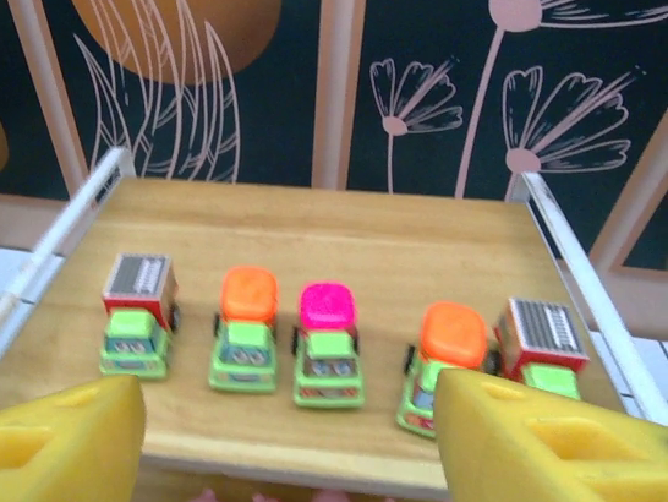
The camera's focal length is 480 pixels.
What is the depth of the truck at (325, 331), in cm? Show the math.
Physical size ≈ 5.6 cm
Edges: (323, 281), (329, 407)
Size in pixels = √((329 - 323)² + (407 - 281)²) = 126 px
Depth = focal length · physical size / size in pixels = 480 · 5.6 / 126 = 21.3 cm
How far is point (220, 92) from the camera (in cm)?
55.6
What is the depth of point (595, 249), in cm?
59.3
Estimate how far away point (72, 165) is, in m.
0.662
